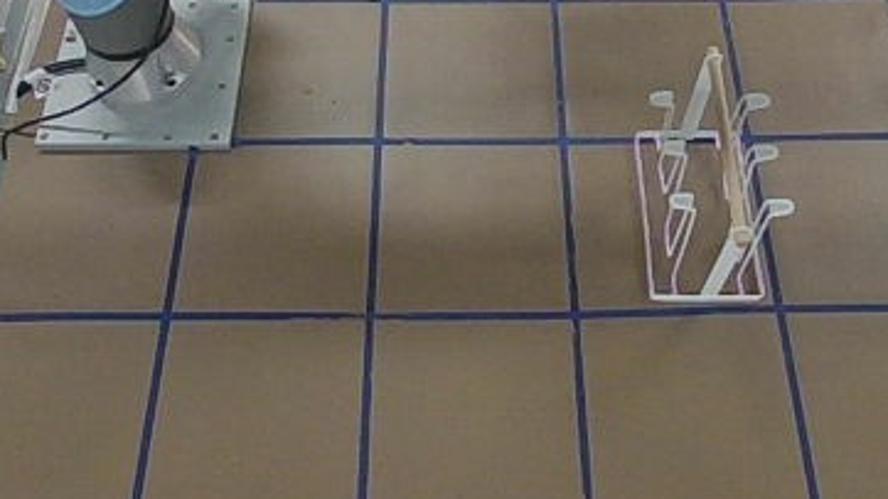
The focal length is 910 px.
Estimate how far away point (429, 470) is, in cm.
97.7
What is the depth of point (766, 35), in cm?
126.4
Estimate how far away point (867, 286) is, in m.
1.075
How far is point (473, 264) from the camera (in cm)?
109.5
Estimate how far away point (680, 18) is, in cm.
128.0
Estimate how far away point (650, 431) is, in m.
0.995
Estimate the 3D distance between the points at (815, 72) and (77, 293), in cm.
98.8
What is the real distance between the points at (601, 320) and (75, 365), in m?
0.605
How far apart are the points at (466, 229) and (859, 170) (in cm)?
50.6
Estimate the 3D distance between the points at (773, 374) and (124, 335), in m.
0.745
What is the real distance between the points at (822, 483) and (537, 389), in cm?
31.6
